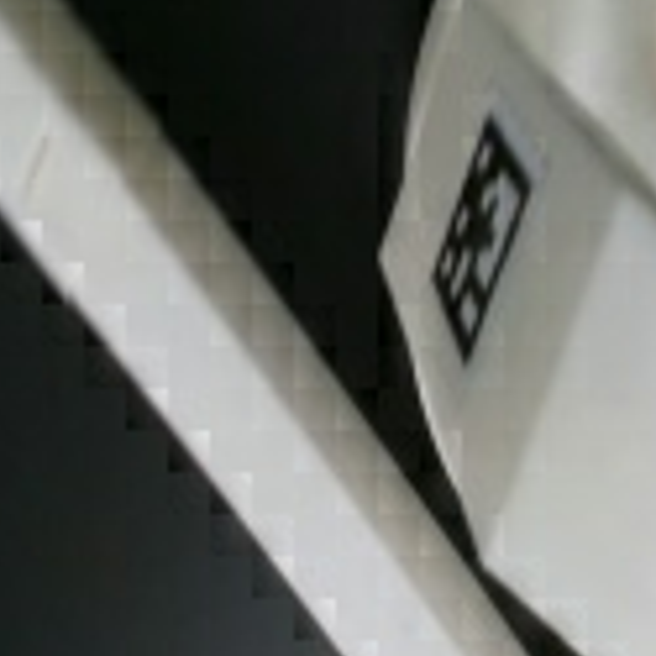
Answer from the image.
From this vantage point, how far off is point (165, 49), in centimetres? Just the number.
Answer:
21.0
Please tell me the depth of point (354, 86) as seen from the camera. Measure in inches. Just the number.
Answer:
8.2
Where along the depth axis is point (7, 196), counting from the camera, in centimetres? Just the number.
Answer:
18.8
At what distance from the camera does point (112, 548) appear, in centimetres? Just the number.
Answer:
23.9
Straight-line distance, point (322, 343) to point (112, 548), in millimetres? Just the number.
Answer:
70
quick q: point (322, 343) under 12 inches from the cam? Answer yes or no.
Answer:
yes
